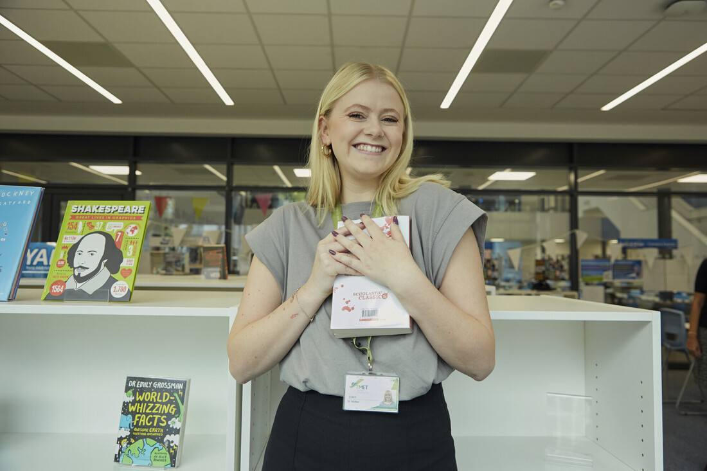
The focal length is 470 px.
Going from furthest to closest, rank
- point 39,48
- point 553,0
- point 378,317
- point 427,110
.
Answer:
point 427,110, point 39,48, point 553,0, point 378,317

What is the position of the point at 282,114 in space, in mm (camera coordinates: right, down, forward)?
(-913, -1561, 6074)

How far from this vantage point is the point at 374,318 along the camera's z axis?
0.84 meters

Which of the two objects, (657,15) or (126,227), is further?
(657,15)

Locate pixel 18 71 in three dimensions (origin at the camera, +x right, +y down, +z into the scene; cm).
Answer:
(-346, -169, 488)

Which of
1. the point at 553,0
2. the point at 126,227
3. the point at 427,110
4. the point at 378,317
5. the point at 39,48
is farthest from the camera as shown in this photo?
the point at 427,110

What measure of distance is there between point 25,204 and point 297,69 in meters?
3.86

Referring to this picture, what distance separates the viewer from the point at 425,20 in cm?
381

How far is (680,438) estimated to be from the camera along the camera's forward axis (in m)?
3.34

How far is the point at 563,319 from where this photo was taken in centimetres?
114

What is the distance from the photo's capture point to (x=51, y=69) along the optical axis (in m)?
4.81

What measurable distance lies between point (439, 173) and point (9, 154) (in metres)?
7.20

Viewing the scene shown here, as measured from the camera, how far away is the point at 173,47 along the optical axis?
4.31 meters

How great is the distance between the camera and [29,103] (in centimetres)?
579

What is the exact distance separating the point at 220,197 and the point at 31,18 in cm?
297

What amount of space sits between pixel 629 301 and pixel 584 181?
1.68 metres

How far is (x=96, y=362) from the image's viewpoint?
1.62 meters

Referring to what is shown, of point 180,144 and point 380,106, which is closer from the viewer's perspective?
point 380,106

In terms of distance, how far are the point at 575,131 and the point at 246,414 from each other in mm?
6364

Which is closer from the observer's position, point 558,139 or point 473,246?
point 473,246

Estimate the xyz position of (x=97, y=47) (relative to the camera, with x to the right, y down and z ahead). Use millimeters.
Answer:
(-2349, -1722, 4336)

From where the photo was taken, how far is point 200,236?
6.43m

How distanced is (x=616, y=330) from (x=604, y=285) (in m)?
5.56
